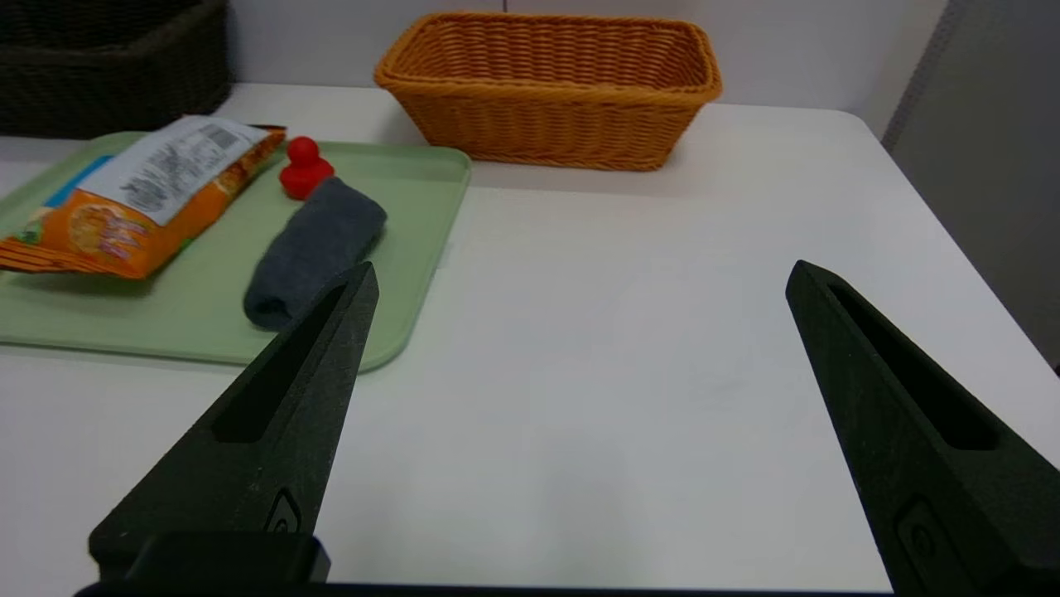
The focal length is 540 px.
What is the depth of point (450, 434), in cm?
29.2
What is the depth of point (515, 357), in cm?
33.2
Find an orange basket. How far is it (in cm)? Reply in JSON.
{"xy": [575, 92], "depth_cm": 41.5}
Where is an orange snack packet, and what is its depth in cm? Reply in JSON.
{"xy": [145, 204], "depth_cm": 37.4}
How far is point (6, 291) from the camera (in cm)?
37.1
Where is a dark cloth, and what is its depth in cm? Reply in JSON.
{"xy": [333, 229], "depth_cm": 35.6}
